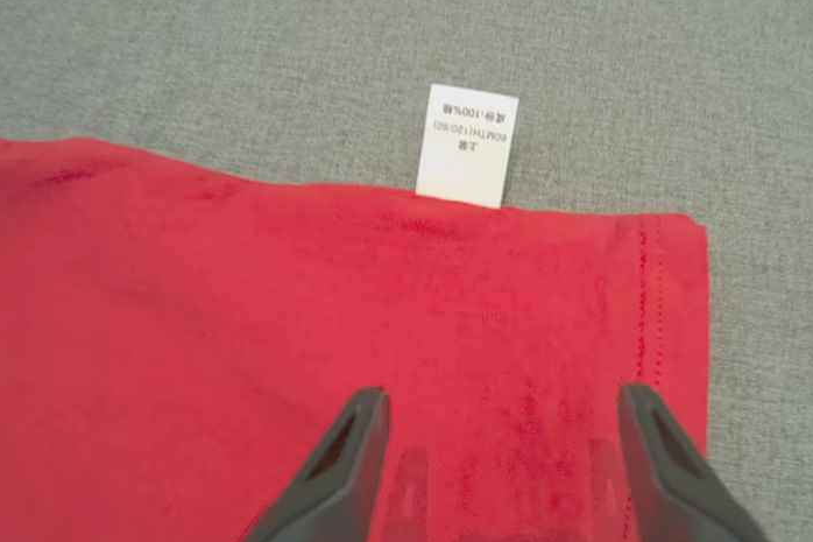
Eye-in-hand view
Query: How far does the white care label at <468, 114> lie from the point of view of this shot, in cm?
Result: 16.5 centimetres
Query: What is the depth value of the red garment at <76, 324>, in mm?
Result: 163 millimetres
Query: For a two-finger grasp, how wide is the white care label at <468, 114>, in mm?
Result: 25 millimetres
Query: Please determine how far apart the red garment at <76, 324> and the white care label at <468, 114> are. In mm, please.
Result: 128 millimetres
